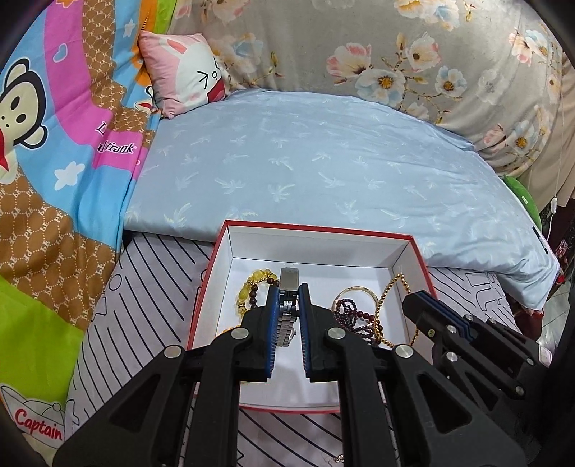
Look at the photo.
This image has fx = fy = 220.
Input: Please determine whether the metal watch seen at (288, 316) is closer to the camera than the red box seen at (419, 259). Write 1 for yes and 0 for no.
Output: 1
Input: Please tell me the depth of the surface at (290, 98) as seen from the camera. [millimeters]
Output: 757 mm
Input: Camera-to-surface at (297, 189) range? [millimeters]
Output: 340 mm
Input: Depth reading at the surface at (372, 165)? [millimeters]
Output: 436 mm
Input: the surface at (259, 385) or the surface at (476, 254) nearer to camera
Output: The surface at (259, 385)
